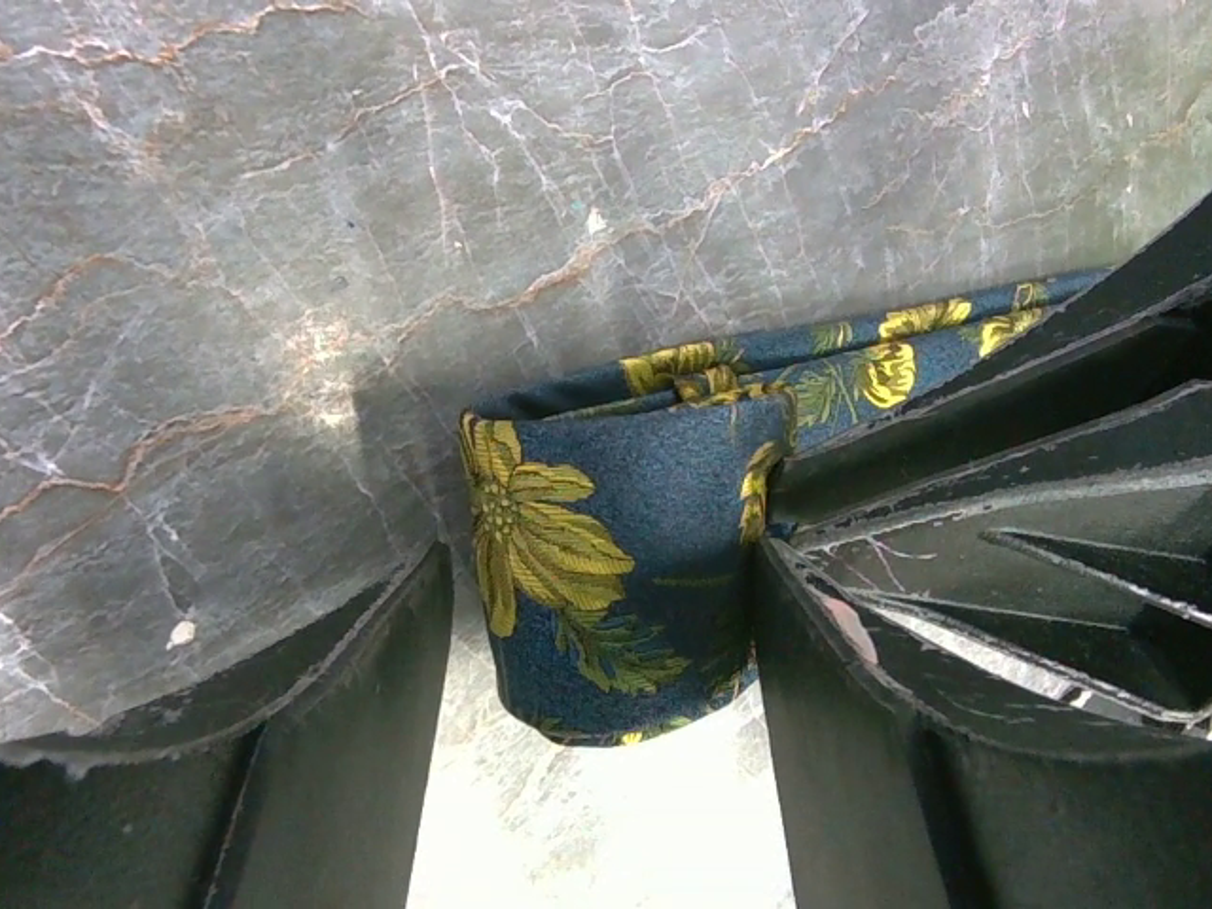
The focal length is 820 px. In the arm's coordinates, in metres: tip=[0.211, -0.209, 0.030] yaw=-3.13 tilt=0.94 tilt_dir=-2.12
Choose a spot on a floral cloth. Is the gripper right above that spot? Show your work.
Floral cloth: pixel (622, 459)
Where the gripper would land: (598, 559)
Offset right in the picture: about -0.012 m (as if seen from straight overhead; perspective puts the point's pixel right of the landing spot)
Offset up in the picture: about 0.021 m
Picture right, in the arm's axes = (cos(yaw), sin(yaw)) = (cos(-3.13), sin(-3.13)) = (-1.000, -0.012)
Picture up, in the arm's axes = (-sin(yaw), cos(yaw)) = (0.012, -1.000)
Move = offset right * picture right + offset up * picture up = -0.012 * (-1.000, -0.012) + 0.021 * (0.012, -1.000) = (0.012, -0.021) m
Target = tip + move = (0.211, -0.209) + (0.012, -0.021) = (0.223, -0.230) m
Length of the move = sqrt(0.012^2 + (-0.021)^2) = 0.024 m
Lined up (within 0.02 m)? 0.024 >= 0.02, so no
